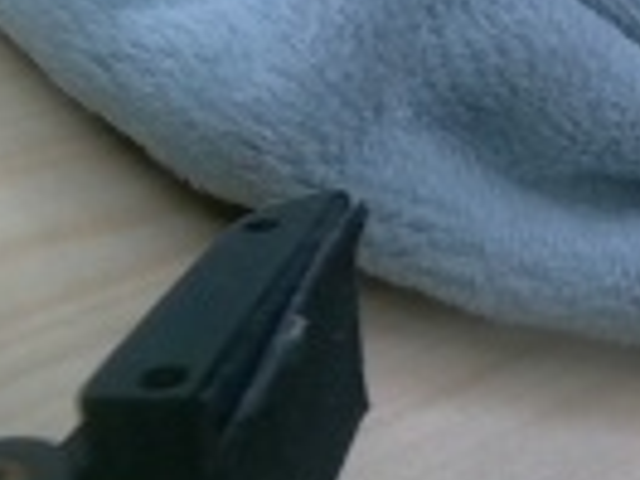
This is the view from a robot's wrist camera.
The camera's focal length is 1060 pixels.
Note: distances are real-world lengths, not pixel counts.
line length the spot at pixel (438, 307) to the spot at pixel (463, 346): 1 cm
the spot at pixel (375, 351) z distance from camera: 17 cm
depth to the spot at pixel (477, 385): 17 cm
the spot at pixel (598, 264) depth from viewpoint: 17 cm
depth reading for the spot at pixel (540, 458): 16 cm
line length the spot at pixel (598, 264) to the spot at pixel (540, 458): 3 cm
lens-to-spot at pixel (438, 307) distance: 18 cm
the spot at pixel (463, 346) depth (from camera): 17 cm
